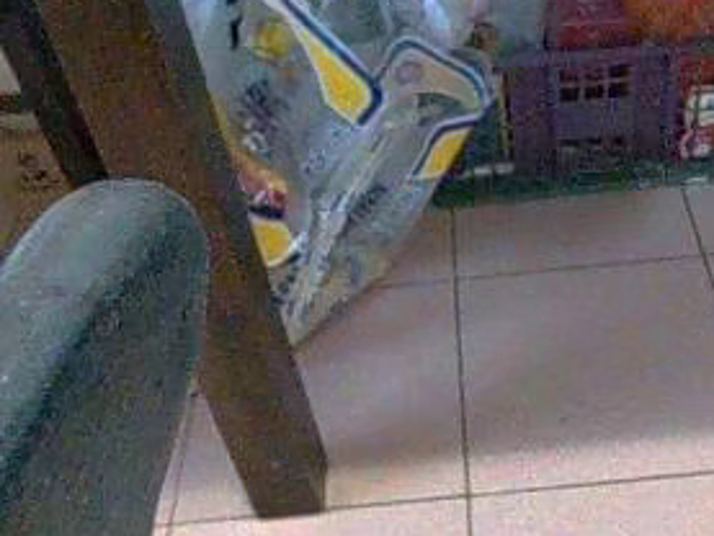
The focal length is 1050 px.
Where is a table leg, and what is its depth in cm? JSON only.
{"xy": [122, 42], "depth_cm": 57.6}
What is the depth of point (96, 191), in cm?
9.3
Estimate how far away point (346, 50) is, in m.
0.929
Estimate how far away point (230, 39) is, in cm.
101.1
